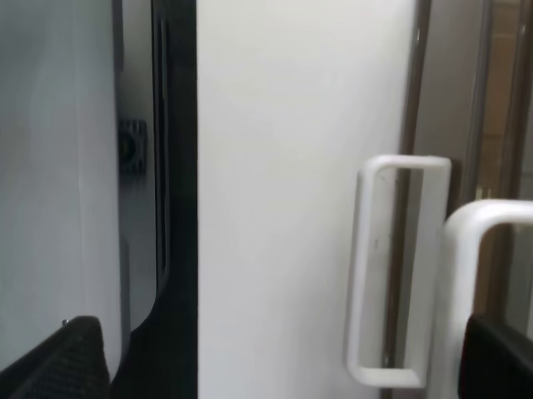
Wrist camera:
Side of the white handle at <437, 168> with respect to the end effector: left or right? right
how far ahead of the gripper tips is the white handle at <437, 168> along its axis 9.2cm
